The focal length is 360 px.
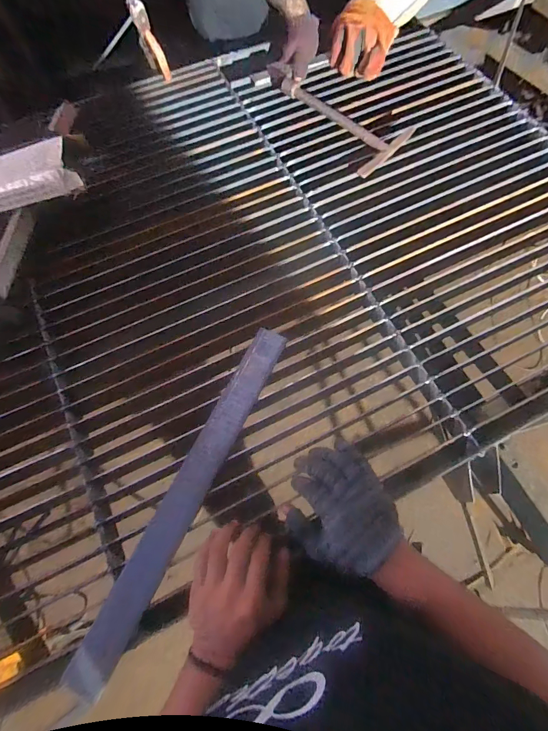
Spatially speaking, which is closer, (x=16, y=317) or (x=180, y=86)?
(x=16, y=317)

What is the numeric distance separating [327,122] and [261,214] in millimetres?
265

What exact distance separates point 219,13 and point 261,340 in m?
0.81

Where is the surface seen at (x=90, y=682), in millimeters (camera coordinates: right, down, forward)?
(-198, 342, 386)

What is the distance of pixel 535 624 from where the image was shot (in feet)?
4.51

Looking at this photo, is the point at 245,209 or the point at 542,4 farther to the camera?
the point at 542,4

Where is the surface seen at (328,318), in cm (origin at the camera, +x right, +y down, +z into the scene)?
(8.8, -7.7, 57.6)

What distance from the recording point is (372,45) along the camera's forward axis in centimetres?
74.8

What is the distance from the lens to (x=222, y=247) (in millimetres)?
625

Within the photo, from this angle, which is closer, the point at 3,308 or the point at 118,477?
the point at 118,477

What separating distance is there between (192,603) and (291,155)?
0.74m

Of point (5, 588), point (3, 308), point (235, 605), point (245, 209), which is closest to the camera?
point (235, 605)

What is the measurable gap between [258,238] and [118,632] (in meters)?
0.60

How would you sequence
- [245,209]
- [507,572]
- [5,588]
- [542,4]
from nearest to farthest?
[5,588] < [245,209] < [542,4] < [507,572]

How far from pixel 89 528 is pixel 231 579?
20.8 centimetres

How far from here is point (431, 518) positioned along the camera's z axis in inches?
55.41

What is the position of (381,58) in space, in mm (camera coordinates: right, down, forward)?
(228, -652, 756)

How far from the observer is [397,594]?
403 mm

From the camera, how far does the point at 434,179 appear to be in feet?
2.20

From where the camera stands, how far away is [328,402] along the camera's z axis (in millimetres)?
540

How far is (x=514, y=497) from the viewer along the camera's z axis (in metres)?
0.78

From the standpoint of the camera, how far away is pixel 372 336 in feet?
1.84

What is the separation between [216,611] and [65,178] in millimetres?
629
